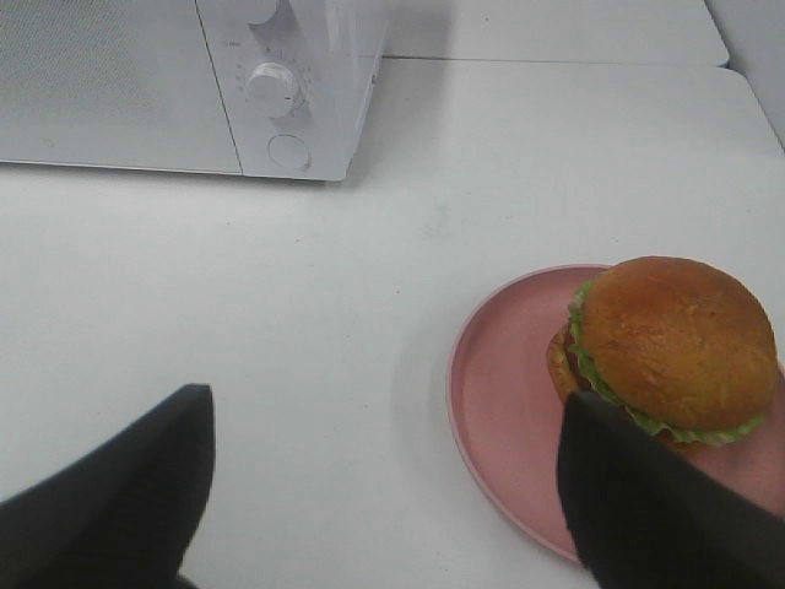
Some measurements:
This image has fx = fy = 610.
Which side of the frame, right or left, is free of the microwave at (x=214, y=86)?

right

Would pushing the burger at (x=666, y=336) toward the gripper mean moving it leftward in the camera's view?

yes

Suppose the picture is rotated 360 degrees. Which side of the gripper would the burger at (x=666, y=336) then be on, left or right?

right

